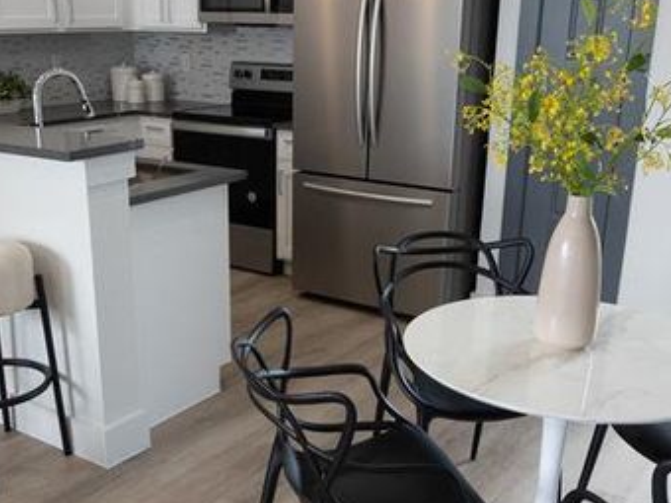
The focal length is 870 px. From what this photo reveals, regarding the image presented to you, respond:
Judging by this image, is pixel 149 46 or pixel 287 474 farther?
pixel 149 46

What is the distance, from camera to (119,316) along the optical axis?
2997mm

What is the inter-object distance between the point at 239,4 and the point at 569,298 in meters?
3.71

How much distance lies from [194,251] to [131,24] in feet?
10.0

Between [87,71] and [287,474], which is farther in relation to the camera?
[87,71]

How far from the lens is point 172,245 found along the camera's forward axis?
3.28 m

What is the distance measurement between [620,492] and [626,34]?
77.0 inches

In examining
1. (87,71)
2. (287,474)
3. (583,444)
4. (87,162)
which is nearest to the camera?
(287,474)

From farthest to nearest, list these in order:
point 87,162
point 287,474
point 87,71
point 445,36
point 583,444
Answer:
point 87,71 > point 445,36 > point 583,444 > point 87,162 > point 287,474

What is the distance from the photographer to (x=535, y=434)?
3.31 meters

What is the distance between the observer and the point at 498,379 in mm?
1944

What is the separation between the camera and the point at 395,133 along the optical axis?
4.46 meters

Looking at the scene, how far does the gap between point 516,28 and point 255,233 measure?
2.00 m

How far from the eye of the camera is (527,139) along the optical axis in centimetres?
199

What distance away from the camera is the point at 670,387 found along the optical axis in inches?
76.1

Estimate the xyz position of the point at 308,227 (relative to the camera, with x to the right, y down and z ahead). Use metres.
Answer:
(-0.15, -0.12, 4.84)

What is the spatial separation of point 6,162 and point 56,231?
0.31 metres

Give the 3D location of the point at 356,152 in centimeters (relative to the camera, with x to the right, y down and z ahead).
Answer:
(10, -50, 460)

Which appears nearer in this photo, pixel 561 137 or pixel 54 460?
pixel 561 137

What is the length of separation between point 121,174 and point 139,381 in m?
0.78

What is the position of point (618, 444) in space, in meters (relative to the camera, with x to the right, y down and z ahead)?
(1.09, 0.76, 3.34)

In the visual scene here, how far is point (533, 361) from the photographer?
2055 millimetres

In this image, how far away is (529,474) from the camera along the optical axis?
303cm
